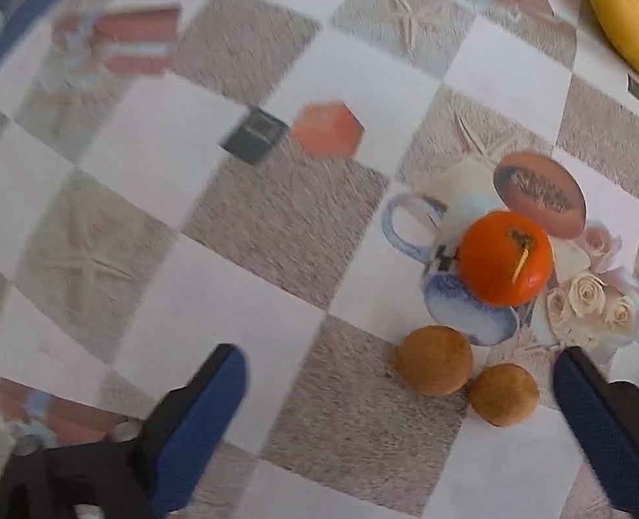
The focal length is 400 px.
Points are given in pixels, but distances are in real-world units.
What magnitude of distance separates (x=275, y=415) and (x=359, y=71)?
15.2cm

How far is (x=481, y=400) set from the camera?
0.427 ft

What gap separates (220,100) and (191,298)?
87 millimetres

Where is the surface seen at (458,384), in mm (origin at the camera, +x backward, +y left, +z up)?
(-128, -46, -44)

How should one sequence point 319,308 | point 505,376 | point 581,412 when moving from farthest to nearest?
point 319,308
point 505,376
point 581,412

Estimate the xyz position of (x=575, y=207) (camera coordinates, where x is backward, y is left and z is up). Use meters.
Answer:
(-0.164, -0.122, 0.024)

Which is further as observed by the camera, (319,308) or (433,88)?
(433,88)

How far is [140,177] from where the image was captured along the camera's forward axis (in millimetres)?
158

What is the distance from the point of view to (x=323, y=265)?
0.504 ft

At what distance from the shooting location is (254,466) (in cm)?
13.4

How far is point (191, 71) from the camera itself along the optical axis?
0.558ft

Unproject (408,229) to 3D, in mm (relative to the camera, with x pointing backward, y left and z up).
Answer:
(-158, -36, 12)

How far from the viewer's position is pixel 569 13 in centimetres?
20.4

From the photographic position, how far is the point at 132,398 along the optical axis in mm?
137

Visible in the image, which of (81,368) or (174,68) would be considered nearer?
(81,368)

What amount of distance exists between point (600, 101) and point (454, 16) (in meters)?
0.101

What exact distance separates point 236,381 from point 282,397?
41mm

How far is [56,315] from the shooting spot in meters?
0.142

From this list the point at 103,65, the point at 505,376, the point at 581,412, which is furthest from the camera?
the point at 103,65

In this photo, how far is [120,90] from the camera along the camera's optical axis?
0.167 metres

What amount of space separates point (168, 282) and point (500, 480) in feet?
0.504

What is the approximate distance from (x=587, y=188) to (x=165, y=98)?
0.690 feet
